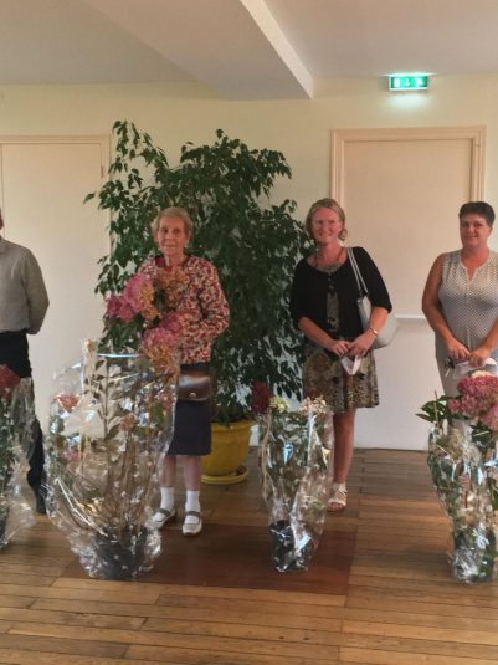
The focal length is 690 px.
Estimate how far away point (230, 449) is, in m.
3.730
